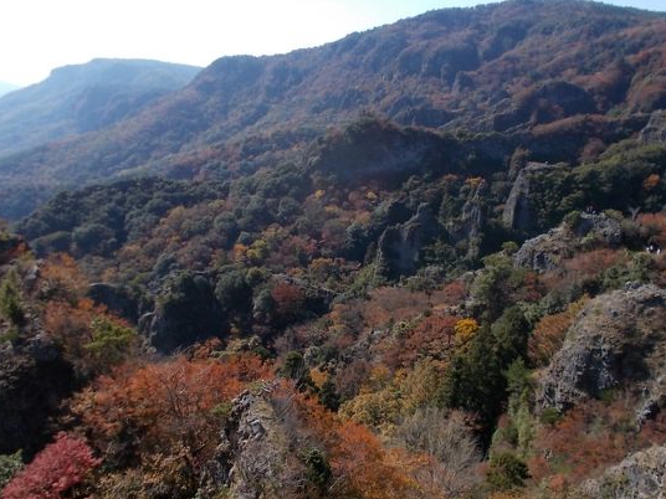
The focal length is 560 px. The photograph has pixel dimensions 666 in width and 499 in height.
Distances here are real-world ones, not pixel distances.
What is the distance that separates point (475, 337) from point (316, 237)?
48203mm

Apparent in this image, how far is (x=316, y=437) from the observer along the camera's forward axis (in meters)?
16.9

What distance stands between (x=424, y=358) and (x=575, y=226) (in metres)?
21.7

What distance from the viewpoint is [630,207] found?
63116mm

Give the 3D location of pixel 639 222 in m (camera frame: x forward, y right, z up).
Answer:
(47.99, 26.41, 2.29)

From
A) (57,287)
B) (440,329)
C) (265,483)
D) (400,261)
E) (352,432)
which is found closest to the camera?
(265,483)

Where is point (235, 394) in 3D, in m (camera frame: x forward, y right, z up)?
(20.71, -3.65, -5.42)

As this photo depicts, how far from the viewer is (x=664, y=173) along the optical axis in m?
64.6

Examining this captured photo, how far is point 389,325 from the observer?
4746cm

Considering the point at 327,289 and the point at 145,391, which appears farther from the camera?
the point at 327,289

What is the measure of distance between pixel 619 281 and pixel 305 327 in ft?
98.6

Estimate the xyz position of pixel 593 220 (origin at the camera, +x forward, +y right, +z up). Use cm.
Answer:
(4854, 2271, 253)

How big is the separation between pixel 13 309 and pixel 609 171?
6423cm

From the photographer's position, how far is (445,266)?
213ft

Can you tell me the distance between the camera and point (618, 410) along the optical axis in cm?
2210

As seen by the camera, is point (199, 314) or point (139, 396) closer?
point (139, 396)

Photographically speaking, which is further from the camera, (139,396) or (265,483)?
(139,396)

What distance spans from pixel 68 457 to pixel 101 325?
10.7m

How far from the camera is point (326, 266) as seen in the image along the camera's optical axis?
234 feet

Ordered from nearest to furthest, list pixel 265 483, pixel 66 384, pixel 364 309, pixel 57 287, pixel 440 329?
pixel 265 483, pixel 66 384, pixel 57 287, pixel 440 329, pixel 364 309

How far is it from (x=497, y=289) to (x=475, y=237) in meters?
23.3

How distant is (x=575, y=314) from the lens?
31252 mm

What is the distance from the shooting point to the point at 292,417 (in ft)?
55.5
